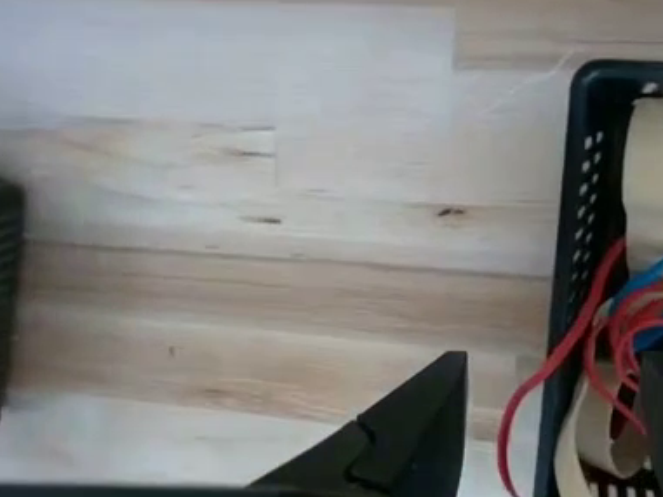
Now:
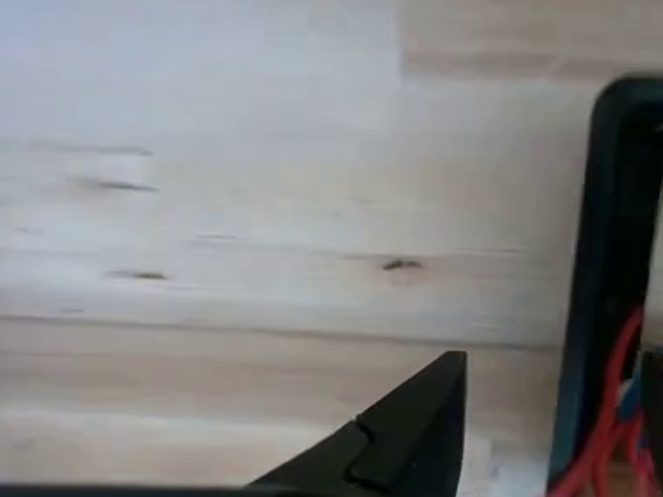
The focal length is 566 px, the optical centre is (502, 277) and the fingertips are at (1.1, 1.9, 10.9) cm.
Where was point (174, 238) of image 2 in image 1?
[289, 193]
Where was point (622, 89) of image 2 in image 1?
[589, 70]
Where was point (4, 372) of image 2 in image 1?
[161, 293]
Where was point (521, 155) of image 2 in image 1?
[538, 128]
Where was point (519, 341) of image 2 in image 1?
[538, 273]
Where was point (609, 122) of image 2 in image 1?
[580, 95]
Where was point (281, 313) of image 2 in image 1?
[363, 249]
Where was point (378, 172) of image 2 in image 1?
[435, 142]
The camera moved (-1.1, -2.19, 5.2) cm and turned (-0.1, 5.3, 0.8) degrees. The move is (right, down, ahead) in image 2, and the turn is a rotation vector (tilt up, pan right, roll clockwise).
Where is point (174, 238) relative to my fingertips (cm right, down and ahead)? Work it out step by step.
Same point in image 1: (289, 193)
Lens distortion: small
Corrected for the turn = (289, 193) rotated by (0.1, -5.3, -0.8) degrees = (226, 192)
Shift in x = 226 - 174 = 52 px
Pixels from centre = 226 - 502 = -276 px
Depth = (focal length * move right - pixels from centre * move ahead) / shift = (566 * (-1.1) - (-276) * 5.2) / 52 = (-622.6 - (-1435.2)) / 52 = 812.6 / 52 = 15.6 cm
Right of the camera = (x - centre x) * depth / focal length = (174 - 502) * 15.6 / 566 = -9.0 cm
Down from the camera = (y - centre y) * depth / focal length = (238 - 277) * 15.6 / 566 = -1.1 cm
From the fingertips = (right, down, depth) - fingertips = (-9.0, -1.1, 15.6) - (1.1, 1.9, 10.9) = (-10.1, -3.0, 4.7) cm
Between the fingers? no
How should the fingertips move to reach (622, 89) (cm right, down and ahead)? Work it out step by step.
Same point in image 1: (589, 70)
Lens distortion: small
Corrected for the turn = (589, 70) rotated by (0.1, -5.3, -0.8) degrees = (533, 70)
Shift in x = 533 - 622 = -89 px
Pixels from centre = 533 - 502 = 31 px
Depth = (focal length * move right - pixels from centre * move ahead) / shift = (566 * (-1.1) - 31 * 5.2) / (-89) = (-622.6 - 161.2) / (-89) = -783.8 / (-89) = 8.8 cm
Right of the camera = (x - centre x) * depth / focal length = (622 - 502) * 8.8 / 566 = 1.9 cm
Down from the camera = (y - centre y) * depth / focal length = (89 - 277) * 8.8 / 566 = -2.9 cm
From the fingertips = (right, down, depth) - fingertips = (1.9, -2.9, 8.8) - (1.1, 1.9, 10.9) = (0.8, -4.8, -2.1) cm
Between the fingers? no
